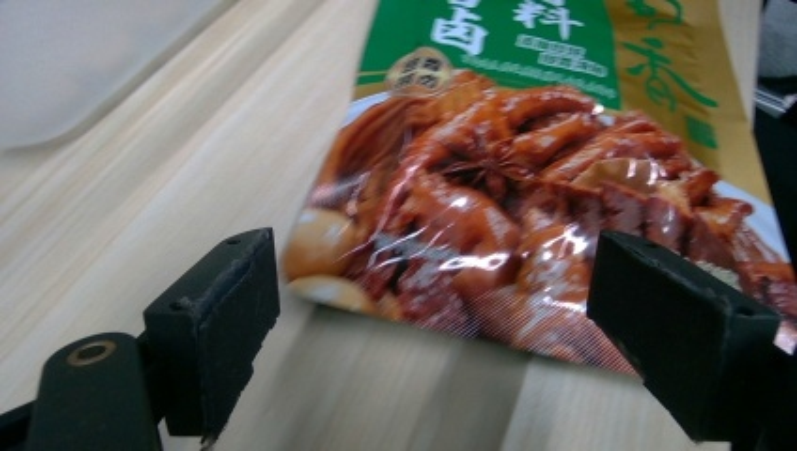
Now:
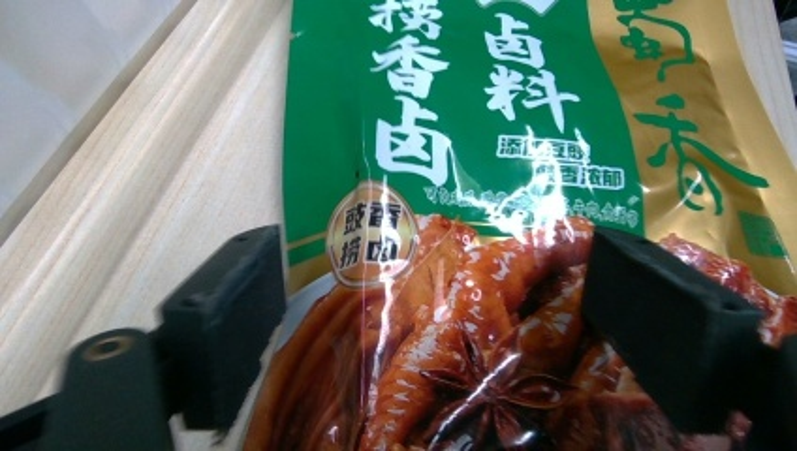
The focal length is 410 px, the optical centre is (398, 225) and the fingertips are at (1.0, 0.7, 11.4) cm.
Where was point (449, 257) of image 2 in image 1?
[471, 93]
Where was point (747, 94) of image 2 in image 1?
[718, 51]
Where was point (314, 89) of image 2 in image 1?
out of view
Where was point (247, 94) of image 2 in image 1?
out of view
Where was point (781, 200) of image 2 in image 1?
[724, 117]
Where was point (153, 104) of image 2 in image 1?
out of view
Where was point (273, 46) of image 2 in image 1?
out of view
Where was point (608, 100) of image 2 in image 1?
[603, 30]
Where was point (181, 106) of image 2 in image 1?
out of view
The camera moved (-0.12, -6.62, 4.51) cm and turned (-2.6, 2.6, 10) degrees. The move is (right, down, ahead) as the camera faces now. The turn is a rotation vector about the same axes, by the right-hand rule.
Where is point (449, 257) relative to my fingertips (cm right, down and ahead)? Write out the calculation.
In image 1: (471, 93)
Lens distortion: small
With the camera's turn undone = (471, 93) rotated by (2.6, -2.6, -10) degrees = (427, 64)
Disparity in y = 64 − 257 = -193 px
Pixels from centre = 64 − 225 = -161 px
Depth = (focal length × move down − pixels from centre × move ahead) / disparity = (410 × (-6.62) − (-161) × 4.51) / (-193) = (-2714.2 − (-726.11)) / (-193) = -1988.09 / (-193) = 10.3 cm
Right of the camera = (x − centre x) × depth / focal length = (449 − 398) × 10.3 / 410 = 1.3 cm
Down from the camera = (y − centre y) × depth / focal length = (257 − 225) × 10.3 / 410 = 0.8 cm
From the fingertips = (right, down, depth) − fingertips = (1.3, 0.8, 10.3) − (1.0, 0.7, 11.4) = (0.3, 0.1, -1.1) cm
Between the fingers? yes
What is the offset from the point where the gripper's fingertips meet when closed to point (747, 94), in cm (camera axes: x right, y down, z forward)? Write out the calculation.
In image 1: (718, 51)
Lens distortion: small
With the camera's turn undone = (718, 51) rotated by (2.6, -2.6, -10) degrees = (660, -17)
Disparity in y = -17 − 94 = -111 px
Pixels from centre = -17 − 225 = -242 px
Depth = (focal length × move down − pixels from centre × move ahead) / disparity = (410 × (-6.62) − (-242) × 4.51) / (-111) = (-2714.2 − (-1091.42)) / (-111) = -1622.78 / (-111) = 14.6 cm
Right of the camera ≈ 12.6 cm
Down from the camera ≈ -4.7 cm
From the fingertips = (right, down, depth) − fingertips = (12.6, -4.7, 14.6) − (1.0, 0.7, 11.4) = (11.6, -5.4, 3.2) cm
Between the fingers? no
